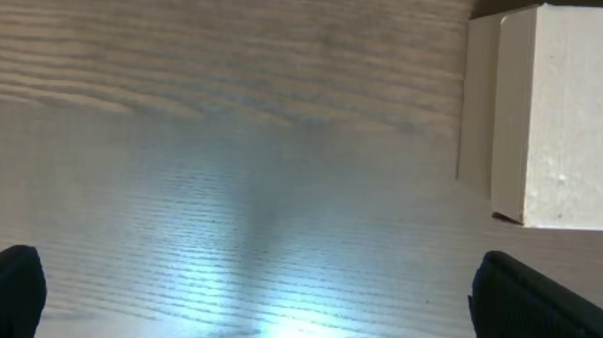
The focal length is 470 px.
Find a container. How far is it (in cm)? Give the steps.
Pixel: (596, 116)
Edges: (582, 228), (592, 7)
Apparent span = √((592 − 582)² + (228 − 7)²) = 221 px
Physical span ≈ 13.3 cm
Distance = focal length × physical span ÷ apparent span = 470 × 13.3 ÷ 221 = 28.3 cm
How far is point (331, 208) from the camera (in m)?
0.393
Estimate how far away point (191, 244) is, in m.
0.398
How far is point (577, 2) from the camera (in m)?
0.375
